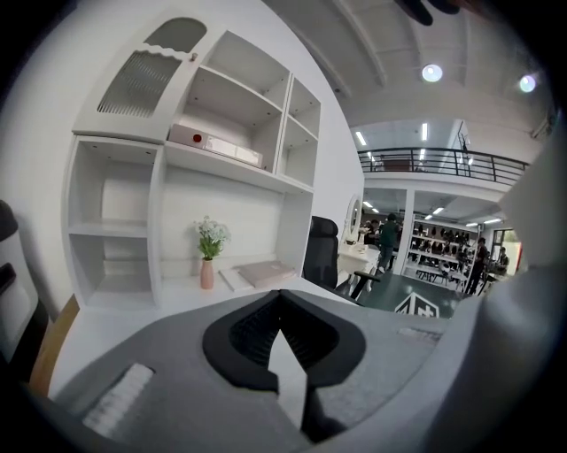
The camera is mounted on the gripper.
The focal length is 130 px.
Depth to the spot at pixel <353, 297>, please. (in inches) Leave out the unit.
41.9

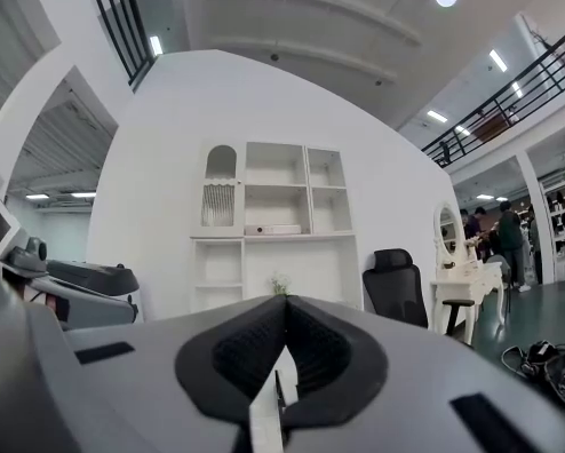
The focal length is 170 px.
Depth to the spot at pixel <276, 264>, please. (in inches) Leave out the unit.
46.9

